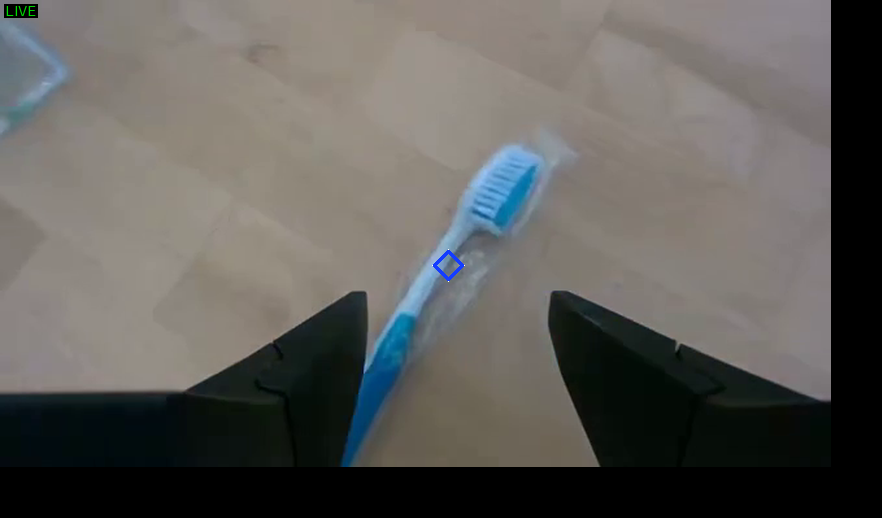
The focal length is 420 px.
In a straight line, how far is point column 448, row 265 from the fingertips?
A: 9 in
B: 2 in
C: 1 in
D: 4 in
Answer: C
